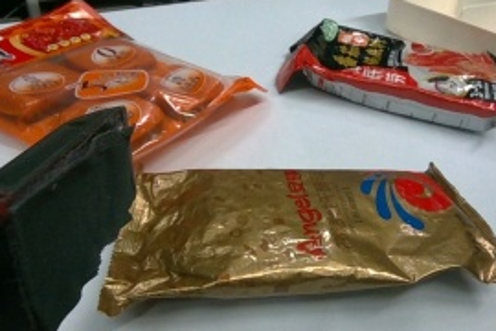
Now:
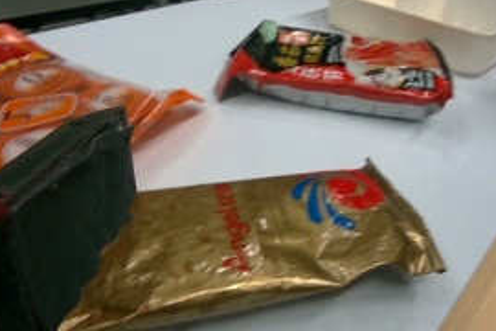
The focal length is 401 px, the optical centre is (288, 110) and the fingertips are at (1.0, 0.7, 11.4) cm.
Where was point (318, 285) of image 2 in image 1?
[390, 279]
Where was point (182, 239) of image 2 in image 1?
[257, 219]
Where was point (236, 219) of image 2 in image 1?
[307, 206]
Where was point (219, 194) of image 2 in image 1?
[289, 179]
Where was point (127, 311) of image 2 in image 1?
[207, 279]
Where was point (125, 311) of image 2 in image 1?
[204, 279]
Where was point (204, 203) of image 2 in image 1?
[275, 186]
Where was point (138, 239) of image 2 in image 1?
[214, 213]
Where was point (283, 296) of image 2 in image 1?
[355, 286]
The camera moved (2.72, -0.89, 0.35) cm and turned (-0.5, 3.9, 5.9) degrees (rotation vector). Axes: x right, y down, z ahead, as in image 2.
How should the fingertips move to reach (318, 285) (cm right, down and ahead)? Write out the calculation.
Same point in image 1: (390, 279)
Lens distortion: small
Corrected for the turn = (390, 279) rotated by (0.5, -3.9, -5.9) degrees = (377, 262)
Disparity in x = 377 - 318 = 59 px
Pixels from centre = 377 - 288 = 89 px
Depth = (focal length * move right - pixels from centre * move ahead) / disparity = (401 * 2.72 - 89 * 0.35) / 59 = (1090.72 - 31.15) / 59 = 1059.57 / 59 = 18.0 cm
Right of the camera = (x - centre x) * depth / focal length = (318 - 288) * 18.0 / 401 = 1.3 cm
Down from the camera = (y - centre y) * depth / focal length = (285 - 110) * 18.0 / 401 = 7.9 cm
Offset = (right, down, depth) - fingertips = (1.3, 7.9, 18.0) - (1.0, 0.7, 11.4) = (0.3, 7.2, 6.6) cm
Between the fingers? no
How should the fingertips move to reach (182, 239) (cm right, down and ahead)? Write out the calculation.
Same point in image 1: (257, 219)
Lens distortion: small
Corrected for the turn = (257, 219) rotated by (0.5, -3.9, -5.9) degrees = (241, 220)
Disparity in x = 241 - 182 = 59 px
Pixels from centre = 241 - 288 = -47 px
Depth = (focal length * move right - pixels from centre * move ahead) / disparity = (401 * 2.72 - (-47) * 0.35) / 59 = (1090.72 - (-16.45)) / 59 = 1107.17 / 59 = 18.8 cm
Right of the camera = (x - centre x) * depth / focal length = (182 - 288) * 18.8 / 401 = -5.0 cm
Down from the camera = (y - centre y) * depth / focal length = (239 - 110) * 18.8 / 401 = 6.0 cm
Offset = (right, down, depth) - fingertips = (-5.0, 6.0, 18.8) - (1.0, 0.7, 11.4) = (-6.0, 5.3, 7.4) cm
Between the fingers? no
